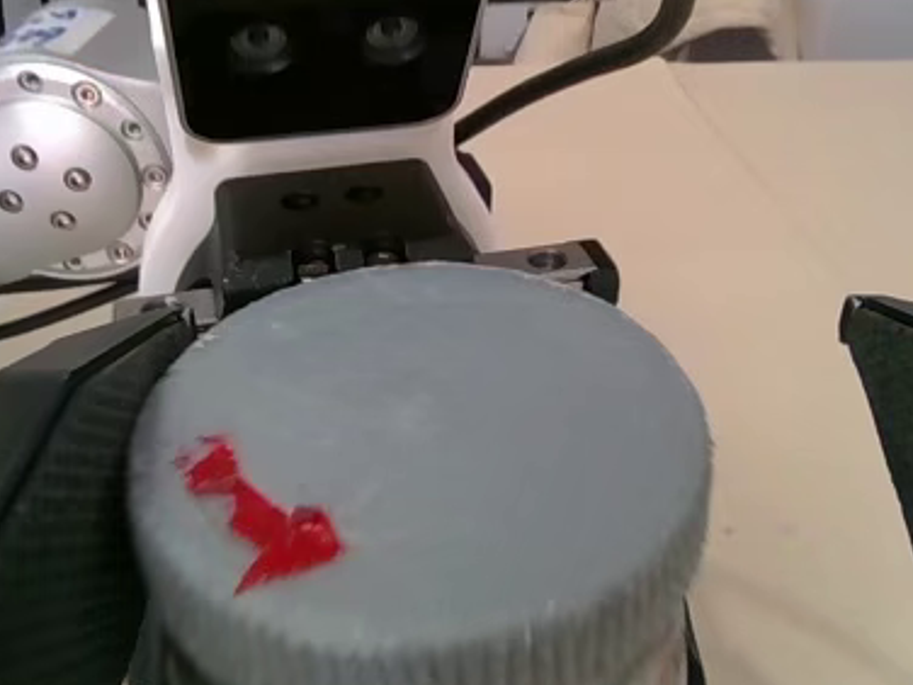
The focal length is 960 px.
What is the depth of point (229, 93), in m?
0.135
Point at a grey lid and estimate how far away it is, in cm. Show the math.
Position in the image: (496, 438)
Opposite edges: (132, 494), (707, 494)
Span in the image = 707 - 132 = 575 px
True span ≈ 4.4 cm
Depth = focal length * true span / span in the image = 960 * 4.4 / 575 = 7.3 cm
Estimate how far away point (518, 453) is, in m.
0.073
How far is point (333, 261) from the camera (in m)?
0.134
